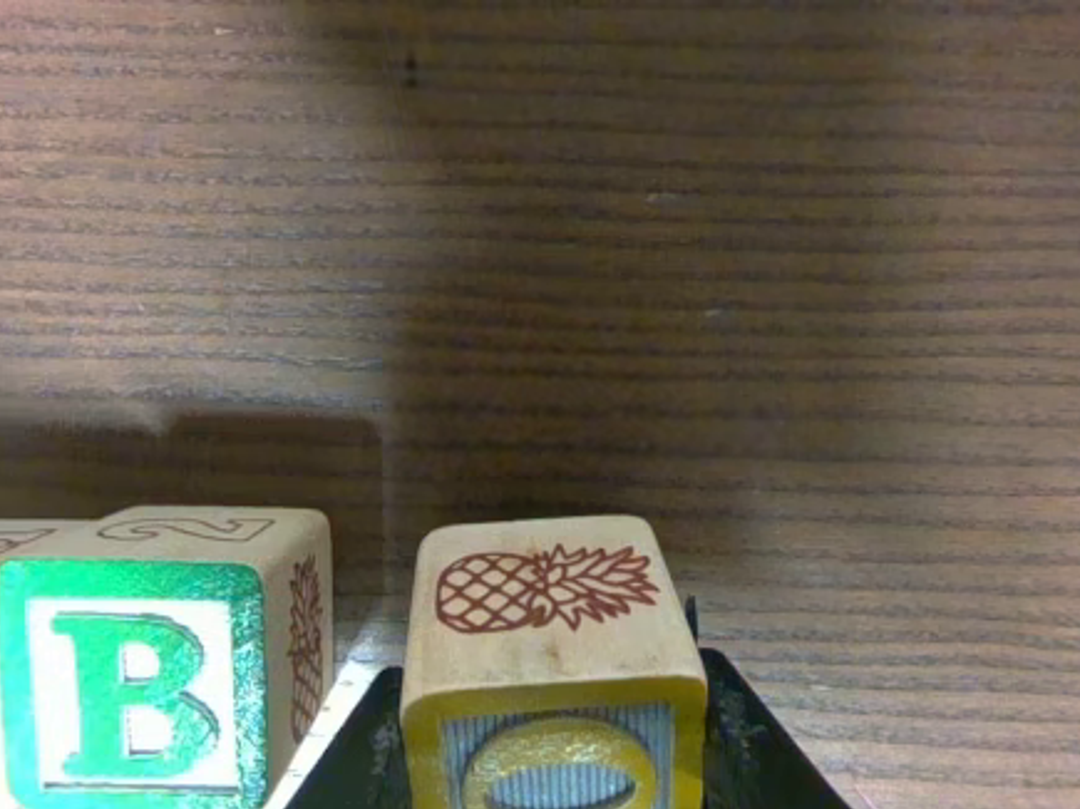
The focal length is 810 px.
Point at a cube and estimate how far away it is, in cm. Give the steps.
Position in the image: (554, 678)
Endpoints: (402, 708), (703, 699)
Span in pixels = sqrt((703 - 402)**2 + (708 - 699)**2) = 301 px
True span ~ 2.9 cm
Depth = focal length * true span / span in pixels = 810 * 2.9 / 301 = 7.8 cm
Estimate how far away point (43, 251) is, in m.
0.11
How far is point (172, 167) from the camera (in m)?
0.11
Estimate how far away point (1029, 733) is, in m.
0.12
